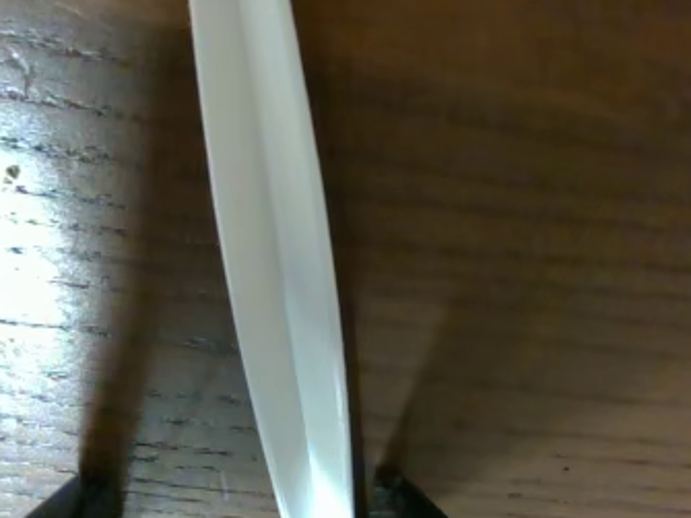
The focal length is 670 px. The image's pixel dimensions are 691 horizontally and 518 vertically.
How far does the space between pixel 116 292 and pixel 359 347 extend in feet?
0.10

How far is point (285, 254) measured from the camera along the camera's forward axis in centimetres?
7.3

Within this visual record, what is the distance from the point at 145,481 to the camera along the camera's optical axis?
0.09 meters

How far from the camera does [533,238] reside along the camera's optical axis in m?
0.08

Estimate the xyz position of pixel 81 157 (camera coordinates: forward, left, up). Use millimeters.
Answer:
(67, 27, 11)

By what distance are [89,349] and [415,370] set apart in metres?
0.04

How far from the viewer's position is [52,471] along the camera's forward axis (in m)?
0.09

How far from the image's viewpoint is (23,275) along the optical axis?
72 mm

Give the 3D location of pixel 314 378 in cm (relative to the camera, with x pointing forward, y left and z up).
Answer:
(8.2, 0.4, -1.5)

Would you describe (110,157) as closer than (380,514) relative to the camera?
Yes

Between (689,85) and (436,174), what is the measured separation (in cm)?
2.5

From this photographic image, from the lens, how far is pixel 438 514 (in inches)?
3.29

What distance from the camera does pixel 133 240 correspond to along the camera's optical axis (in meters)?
0.07

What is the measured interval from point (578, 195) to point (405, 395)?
0.03 m

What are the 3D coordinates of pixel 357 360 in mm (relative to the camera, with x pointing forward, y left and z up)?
(83, -1, -12)

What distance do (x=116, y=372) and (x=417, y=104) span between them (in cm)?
4.7

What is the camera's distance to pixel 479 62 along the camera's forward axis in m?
0.07

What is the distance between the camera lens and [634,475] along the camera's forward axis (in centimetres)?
9.8

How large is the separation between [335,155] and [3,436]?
0.188 feet

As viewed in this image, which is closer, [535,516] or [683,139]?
[683,139]
